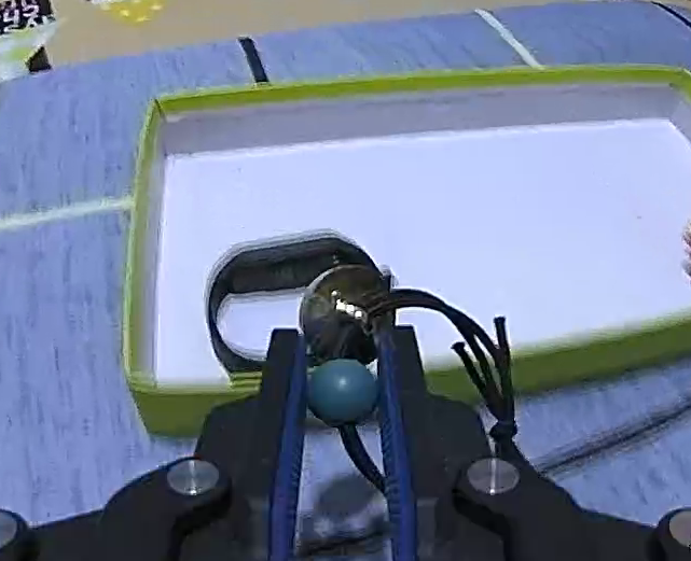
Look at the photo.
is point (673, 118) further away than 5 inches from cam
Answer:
Yes
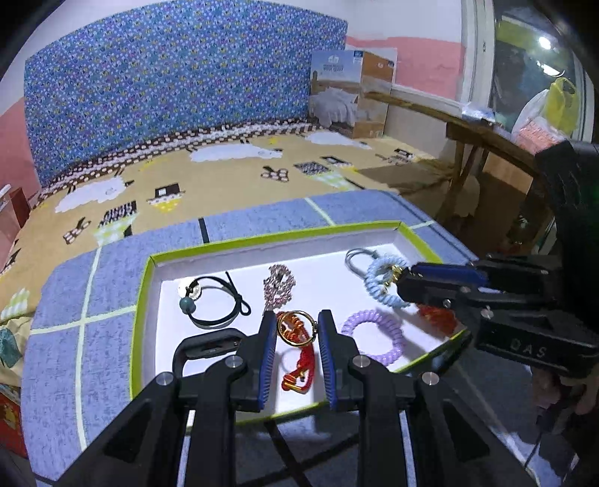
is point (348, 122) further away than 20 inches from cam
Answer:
Yes
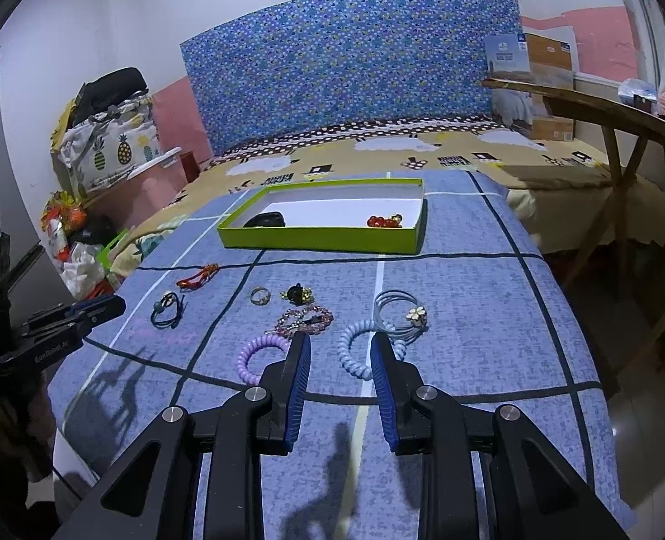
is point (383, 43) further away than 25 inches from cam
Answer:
Yes
